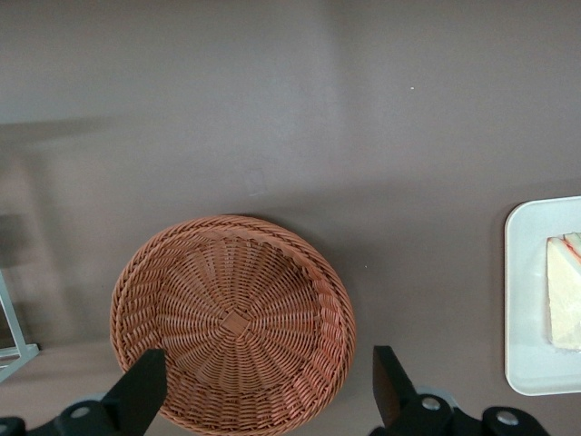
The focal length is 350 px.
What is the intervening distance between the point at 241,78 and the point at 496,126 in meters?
0.311

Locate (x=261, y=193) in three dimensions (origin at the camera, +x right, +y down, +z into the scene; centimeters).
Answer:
(-4.0, -3.7, 44.6)

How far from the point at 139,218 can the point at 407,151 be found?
1.151 feet

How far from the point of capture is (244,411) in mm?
472

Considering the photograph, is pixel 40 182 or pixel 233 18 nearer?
pixel 233 18

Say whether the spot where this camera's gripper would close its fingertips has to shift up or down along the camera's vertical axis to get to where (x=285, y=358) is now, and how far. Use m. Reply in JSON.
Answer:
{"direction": "down", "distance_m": 0.130}

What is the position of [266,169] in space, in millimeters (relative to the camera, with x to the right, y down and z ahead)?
(-33, -67, 440)

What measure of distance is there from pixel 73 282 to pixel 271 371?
298 mm

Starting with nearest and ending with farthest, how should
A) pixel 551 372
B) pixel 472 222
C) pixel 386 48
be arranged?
pixel 386 48, pixel 472 222, pixel 551 372

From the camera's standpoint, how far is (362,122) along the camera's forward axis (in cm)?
42.4

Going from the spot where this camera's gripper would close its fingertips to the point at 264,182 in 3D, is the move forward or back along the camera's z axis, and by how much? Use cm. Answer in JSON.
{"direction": "forward", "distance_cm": 27.9}

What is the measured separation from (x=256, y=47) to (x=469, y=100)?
0.260m

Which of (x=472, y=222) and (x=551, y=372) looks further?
(x=551, y=372)

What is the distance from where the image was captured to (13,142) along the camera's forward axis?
44.7 centimetres

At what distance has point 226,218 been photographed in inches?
15.56

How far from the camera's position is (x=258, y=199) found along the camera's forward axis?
0.447 meters

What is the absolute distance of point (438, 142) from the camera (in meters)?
0.425

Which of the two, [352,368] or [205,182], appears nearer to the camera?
[205,182]

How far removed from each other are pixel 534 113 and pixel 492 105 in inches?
1.98

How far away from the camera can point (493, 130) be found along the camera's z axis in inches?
16.51

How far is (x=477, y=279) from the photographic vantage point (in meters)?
0.454

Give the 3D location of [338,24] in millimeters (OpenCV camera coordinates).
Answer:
(52, -230, 405)

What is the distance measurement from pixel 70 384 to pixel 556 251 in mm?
690

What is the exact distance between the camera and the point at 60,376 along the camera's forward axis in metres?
0.510

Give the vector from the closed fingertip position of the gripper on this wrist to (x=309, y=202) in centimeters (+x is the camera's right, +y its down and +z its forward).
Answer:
(3.2, -7.9, 28.2)

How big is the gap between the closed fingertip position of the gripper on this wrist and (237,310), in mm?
314

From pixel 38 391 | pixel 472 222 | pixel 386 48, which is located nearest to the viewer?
pixel 386 48
